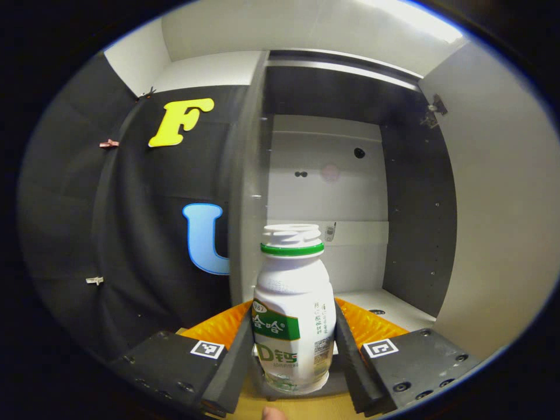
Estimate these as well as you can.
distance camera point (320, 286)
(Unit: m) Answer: 0.096 metres.
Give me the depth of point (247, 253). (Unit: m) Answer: Estimated at 0.218 metres.
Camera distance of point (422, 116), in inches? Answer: Depth: 10.9 inches.
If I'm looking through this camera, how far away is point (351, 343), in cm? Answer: Point (351, 343) sits about 6.7 centimetres away.
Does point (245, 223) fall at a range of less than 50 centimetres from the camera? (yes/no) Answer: Yes.
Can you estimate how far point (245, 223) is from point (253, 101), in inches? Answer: About 7.3 inches apart.
